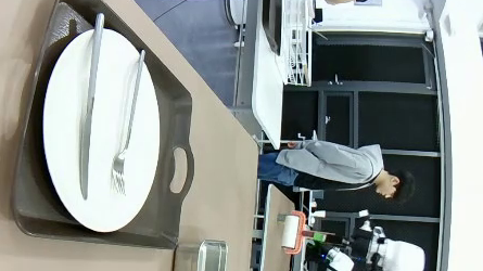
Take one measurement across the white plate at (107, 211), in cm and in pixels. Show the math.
Physical size ≈ 23.7 cm
Edges: (101, 41), (101, 231)
Size in pixels = 231 − 41 = 190 px
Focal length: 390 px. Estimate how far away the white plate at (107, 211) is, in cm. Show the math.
Depth = focal length × physical size ÷ size in pixels = 390 × 23.7 ÷ 190 = 48.6 cm
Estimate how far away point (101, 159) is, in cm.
48.5
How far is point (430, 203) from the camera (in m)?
3.868
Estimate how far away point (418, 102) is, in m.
4.021
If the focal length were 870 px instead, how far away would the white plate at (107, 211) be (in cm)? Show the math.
Depth = focal length × physical size ÷ size in pixels = 870 × 23.7 ÷ 190 = 108.5 cm
